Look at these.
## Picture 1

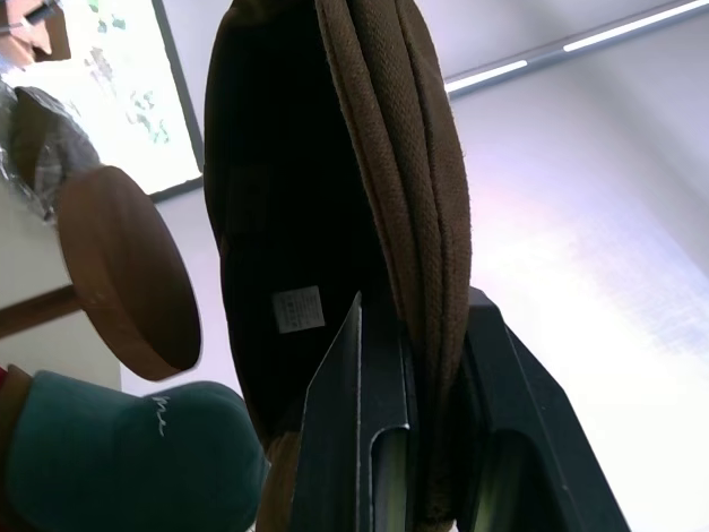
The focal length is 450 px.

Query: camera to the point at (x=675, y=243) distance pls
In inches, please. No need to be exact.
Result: 33 inches
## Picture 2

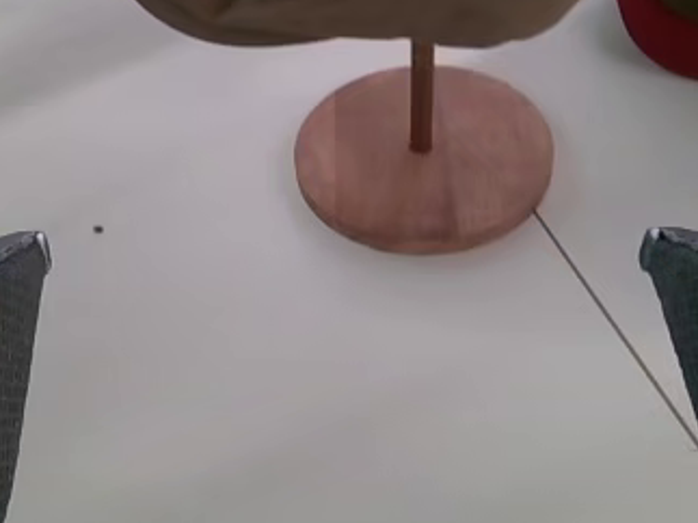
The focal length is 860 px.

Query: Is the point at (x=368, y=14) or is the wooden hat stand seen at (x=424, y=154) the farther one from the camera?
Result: The wooden hat stand seen at (x=424, y=154)
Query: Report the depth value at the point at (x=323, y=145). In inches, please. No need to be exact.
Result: 19 inches
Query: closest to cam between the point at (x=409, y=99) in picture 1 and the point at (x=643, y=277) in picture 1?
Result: The point at (x=409, y=99) in picture 1
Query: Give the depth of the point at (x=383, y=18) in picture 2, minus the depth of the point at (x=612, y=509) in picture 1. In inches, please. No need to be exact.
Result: 10 inches
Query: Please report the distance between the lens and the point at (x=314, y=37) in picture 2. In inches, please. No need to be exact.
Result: 13 inches
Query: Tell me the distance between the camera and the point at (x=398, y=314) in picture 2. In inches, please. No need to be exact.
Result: 16 inches
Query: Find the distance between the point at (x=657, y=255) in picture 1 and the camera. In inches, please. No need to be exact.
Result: 33 inches
